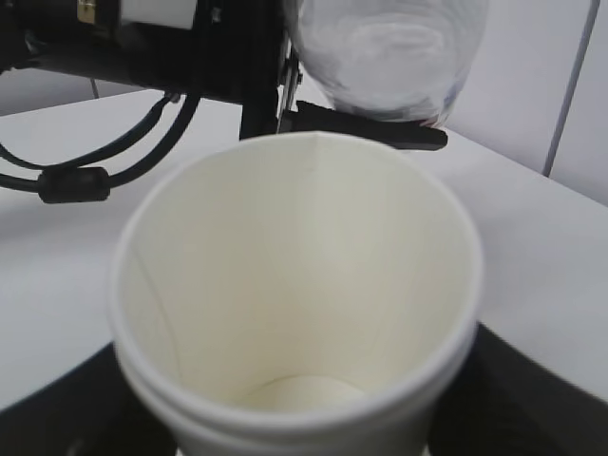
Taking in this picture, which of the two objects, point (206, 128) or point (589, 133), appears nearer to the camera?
point (589, 133)

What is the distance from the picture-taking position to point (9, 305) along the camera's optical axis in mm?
300

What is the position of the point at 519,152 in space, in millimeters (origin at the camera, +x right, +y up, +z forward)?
(186, 51, 410)

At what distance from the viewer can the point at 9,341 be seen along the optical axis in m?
0.27

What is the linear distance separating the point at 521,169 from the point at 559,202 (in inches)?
2.13

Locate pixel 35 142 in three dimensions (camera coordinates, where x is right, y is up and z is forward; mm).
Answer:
(-297, 76, 516)

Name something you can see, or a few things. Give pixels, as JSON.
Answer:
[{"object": "bottle", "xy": [385, 52]}, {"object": "cup", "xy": [295, 314]}]

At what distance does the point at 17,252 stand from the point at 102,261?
7.0 centimetres

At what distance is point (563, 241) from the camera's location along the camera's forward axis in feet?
1.05

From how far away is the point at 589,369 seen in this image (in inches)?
9.23

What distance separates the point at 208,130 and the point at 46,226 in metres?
0.20

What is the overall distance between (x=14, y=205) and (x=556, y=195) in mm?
449

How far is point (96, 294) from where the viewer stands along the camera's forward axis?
0.996 ft

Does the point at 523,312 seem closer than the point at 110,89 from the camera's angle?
Yes

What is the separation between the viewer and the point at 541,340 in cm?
25.2

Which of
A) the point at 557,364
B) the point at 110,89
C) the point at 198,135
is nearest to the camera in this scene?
the point at 557,364

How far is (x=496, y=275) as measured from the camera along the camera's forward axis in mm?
297

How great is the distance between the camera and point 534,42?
0.36 metres
